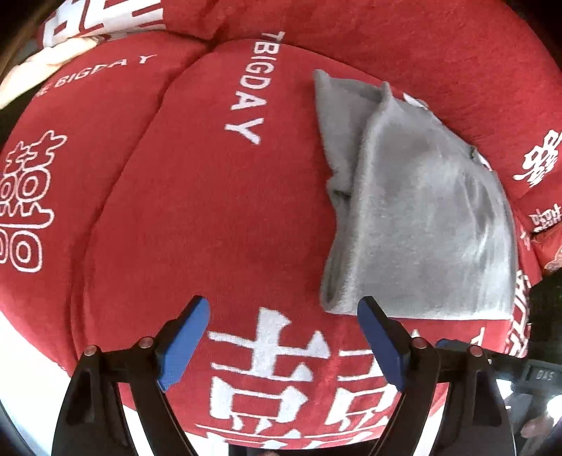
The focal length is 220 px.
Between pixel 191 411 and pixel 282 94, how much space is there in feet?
1.074

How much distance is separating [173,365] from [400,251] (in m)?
0.188

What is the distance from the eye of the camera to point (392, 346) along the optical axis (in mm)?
70

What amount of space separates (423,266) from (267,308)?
152 mm

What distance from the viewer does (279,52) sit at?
0.703 feet

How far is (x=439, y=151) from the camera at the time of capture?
9.17 inches

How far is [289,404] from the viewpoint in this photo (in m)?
0.145

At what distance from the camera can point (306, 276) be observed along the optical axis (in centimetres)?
16.1

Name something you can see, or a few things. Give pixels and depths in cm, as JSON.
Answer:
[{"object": "grey fleece garment", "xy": [418, 210], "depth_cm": 18.9}, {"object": "red sofa seat", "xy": [218, 218], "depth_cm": 16.0}]

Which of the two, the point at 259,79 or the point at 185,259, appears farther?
the point at 259,79

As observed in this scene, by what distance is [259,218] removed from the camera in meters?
0.164

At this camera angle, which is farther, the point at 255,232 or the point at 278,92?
the point at 278,92

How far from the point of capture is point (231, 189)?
166 mm

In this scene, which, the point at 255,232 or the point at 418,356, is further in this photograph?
the point at 255,232

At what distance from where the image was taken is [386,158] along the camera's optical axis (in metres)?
0.191

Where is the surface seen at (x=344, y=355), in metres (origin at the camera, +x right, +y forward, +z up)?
(0.052, 0.156, -0.097)

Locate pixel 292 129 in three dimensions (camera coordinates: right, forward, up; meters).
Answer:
(0.010, 0.188, 0.103)

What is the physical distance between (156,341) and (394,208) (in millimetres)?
201
